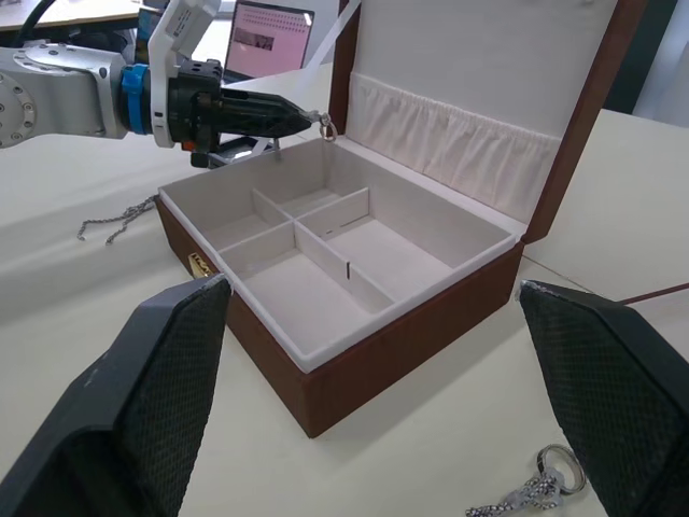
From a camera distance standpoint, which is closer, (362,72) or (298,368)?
(298,368)

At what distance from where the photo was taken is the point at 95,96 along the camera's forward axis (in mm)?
295

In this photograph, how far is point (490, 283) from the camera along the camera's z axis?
0.266 metres

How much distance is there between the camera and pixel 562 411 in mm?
85

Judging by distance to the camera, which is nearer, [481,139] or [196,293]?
[196,293]

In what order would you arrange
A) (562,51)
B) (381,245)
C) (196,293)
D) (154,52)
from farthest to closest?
1. (381,245)
2. (154,52)
3. (562,51)
4. (196,293)

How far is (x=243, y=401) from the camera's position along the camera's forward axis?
0.770 feet

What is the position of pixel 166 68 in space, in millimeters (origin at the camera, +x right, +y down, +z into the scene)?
(-123, -131, 286)

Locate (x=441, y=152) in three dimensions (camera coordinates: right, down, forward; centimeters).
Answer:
(7.7, -8.2, 32.7)

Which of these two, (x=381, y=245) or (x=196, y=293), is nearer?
(x=196, y=293)

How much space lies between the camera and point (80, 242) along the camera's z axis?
36.8 cm

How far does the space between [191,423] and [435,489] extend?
0.522 feet

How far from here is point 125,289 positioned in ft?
1.037

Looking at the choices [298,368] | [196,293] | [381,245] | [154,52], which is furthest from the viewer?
[381,245]

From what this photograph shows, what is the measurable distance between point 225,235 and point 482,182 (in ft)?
0.702

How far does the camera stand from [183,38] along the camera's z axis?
0.282m

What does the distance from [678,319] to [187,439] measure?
0.319 meters

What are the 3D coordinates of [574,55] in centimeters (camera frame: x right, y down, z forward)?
(13.3, -11.7, 23.8)

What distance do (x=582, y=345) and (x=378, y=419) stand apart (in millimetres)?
167

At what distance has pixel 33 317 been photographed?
0.294m

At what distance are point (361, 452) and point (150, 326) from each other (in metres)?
0.171

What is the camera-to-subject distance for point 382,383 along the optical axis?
9.31 inches

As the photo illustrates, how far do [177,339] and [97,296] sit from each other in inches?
11.29
